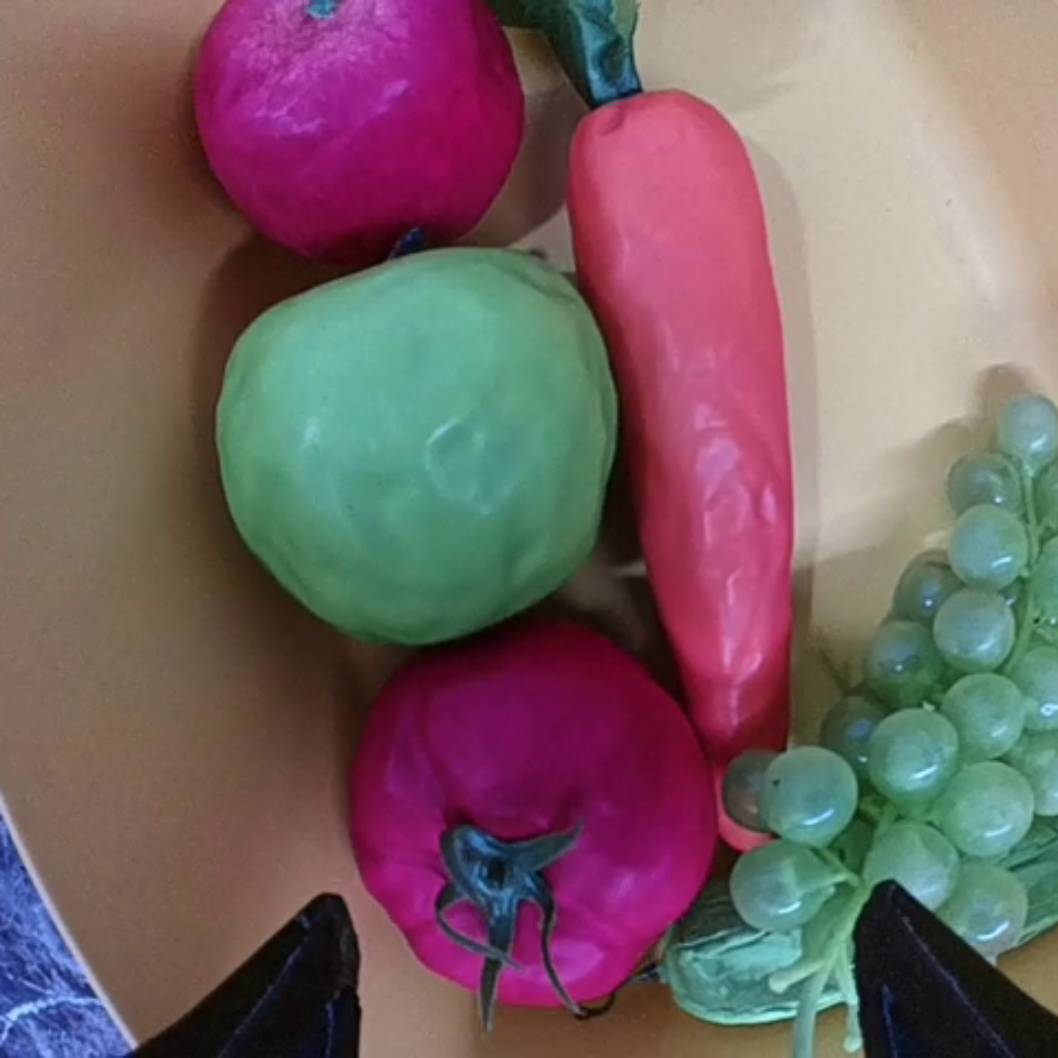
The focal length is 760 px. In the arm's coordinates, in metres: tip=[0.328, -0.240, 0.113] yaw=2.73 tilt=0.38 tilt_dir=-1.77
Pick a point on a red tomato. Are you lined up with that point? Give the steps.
Red tomato: at (534, 787)
Going straight down, the gripper lands at: (623, 835)
Gap right in the image ≈ -0.015 m
Gap up in the image ≈ 0.009 m
Image right, in the arm's axes = (cos(yaw), sin(yaw)) = (cos(2.73), sin(2.73)) = (-0.916, 0.400)
Image up, in the arm's axes = (-sin(yaw), cos(yaw)) = (-0.400, -0.916)
Move = gap right × image right + gap up × image up = -0.015 × (-0.916, 0.400) + 0.009 × (-0.400, -0.916) = (0.010, -0.014) m
Goal = tip + move = (0.328, -0.240) + (0.010, -0.014) = (0.338, -0.254) m
Length of the move = √(0.010² + (-0.014)²) = 0.017 m
Lined up (within 0.02 m)? 0.017 < 0.02, so yes
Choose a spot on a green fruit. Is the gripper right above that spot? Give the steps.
Green fruit: at (417, 408)
Going straight down, the gripper lands at: (623, 835)
Gap right in the image ≈ -0.029 m
Gap up in the image ≈ 0.072 m
Image right, in the arm's axes = (cos(yaw), sin(yaw)) = (cos(2.73), sin(2.73)) = (-0.916, 0.400)
Image up, in the arm's axes = (-sin(yaw), cos(yaw)) = (-0.400, -0.916)
Move = gap right × image right + gap up × image up = -0.029 × (-0.916, 0.400) + 0.072 × (-0.400, -0.916) = (-0.002, -0.078) m
Goal = tip + move = (0.328, -0.240) + (-0.002, -0.078) = (0.326, -0.318) m
Length of the move = √((-0.002)² + (-0.078)²) = 0.078 m
Lined up (within 0.02 m)? 0.078 ≥ 0.02, so no
